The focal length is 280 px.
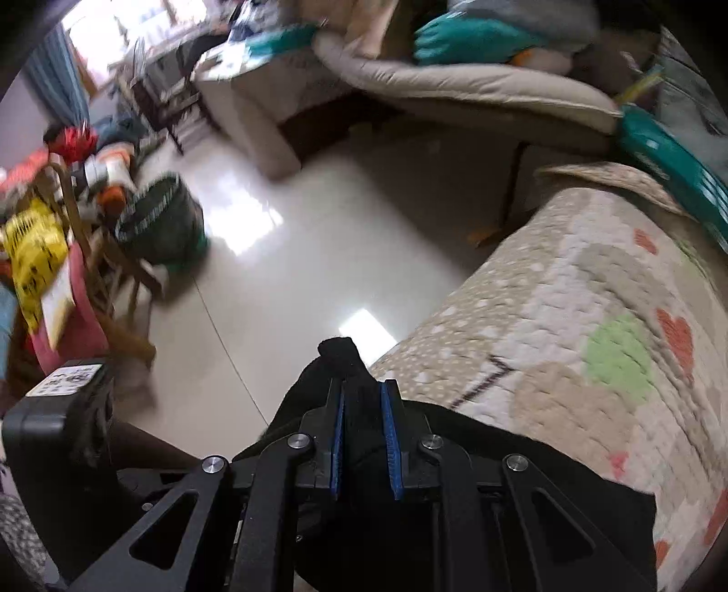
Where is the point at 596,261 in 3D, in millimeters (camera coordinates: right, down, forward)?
(240, -53, 206)

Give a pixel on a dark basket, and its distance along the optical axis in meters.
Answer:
[159, 223], 0.594 meters

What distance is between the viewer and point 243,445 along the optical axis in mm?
534

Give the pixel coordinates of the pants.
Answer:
(341, 359)

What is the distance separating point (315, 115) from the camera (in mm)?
793

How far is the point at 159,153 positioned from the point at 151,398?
186.7 cm

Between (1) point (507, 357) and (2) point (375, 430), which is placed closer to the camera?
(2) point (375, 430)

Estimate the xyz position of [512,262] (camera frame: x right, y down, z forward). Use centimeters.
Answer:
(15.6, -5.3, 25.5)

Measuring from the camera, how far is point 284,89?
25.90 inches

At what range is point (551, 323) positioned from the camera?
197 millimetres

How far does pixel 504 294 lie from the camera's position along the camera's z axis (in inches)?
9.18

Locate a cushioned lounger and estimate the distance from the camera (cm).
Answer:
(455, 91), 30.8 cm

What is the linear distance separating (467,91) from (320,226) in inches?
21.52

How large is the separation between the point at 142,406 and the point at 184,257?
18.94 inches

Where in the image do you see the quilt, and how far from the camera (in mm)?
(591, 364), 170 mm

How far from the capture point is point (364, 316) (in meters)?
0.625

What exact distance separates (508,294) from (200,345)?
0.713 meters

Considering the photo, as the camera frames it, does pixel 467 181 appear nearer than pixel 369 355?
No

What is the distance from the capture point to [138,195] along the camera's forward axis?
2.089 ft

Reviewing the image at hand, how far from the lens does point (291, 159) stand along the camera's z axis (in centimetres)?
86.9

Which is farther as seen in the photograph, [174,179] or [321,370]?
[174,179]
